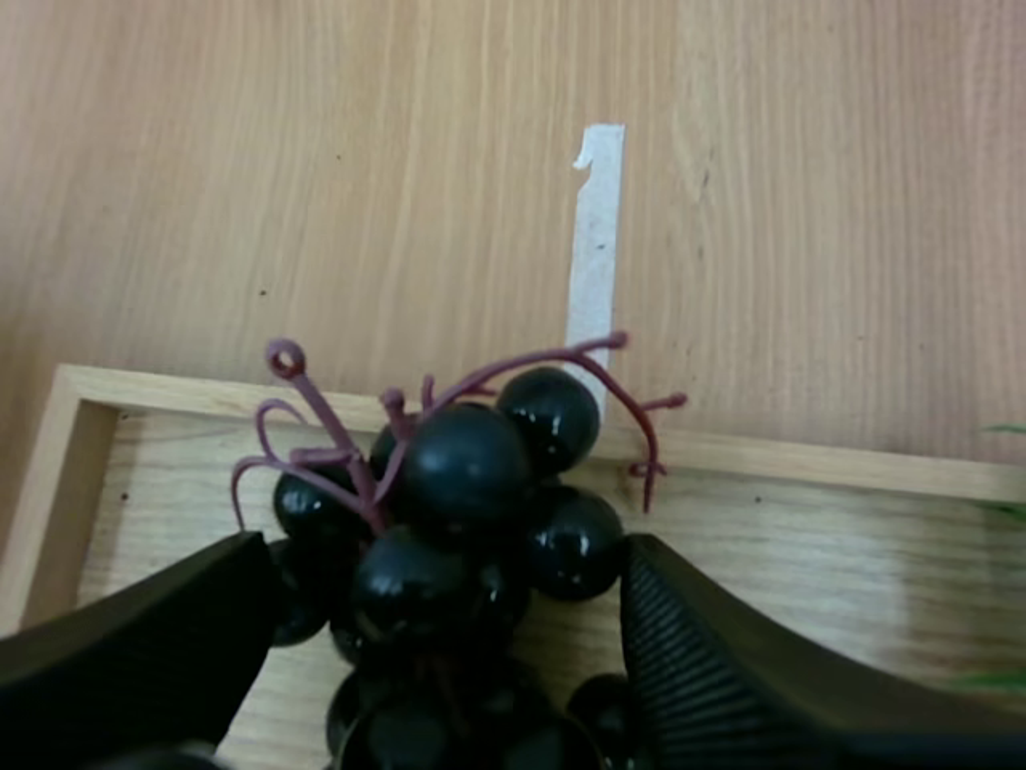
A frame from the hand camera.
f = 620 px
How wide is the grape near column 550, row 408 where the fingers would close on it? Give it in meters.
about 0.014 m
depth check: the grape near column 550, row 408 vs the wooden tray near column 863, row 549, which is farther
the wooden tray
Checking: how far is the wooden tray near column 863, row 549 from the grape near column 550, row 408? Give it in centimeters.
about 9.3 cm
